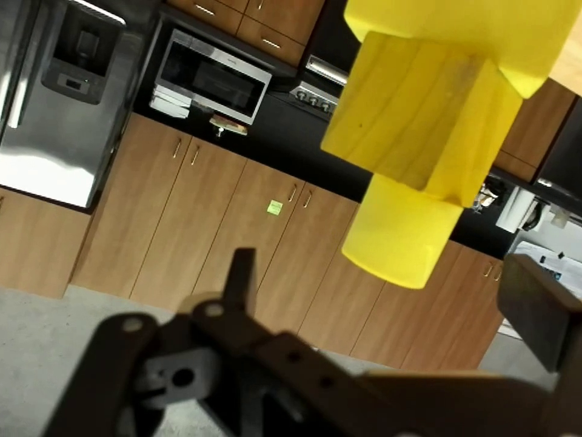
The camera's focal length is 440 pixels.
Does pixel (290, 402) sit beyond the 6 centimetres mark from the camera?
yes
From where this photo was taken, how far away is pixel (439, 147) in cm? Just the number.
15.4
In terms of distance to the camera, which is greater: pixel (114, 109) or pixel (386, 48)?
pixel (114, 109)
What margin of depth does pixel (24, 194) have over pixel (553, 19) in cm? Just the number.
217.2
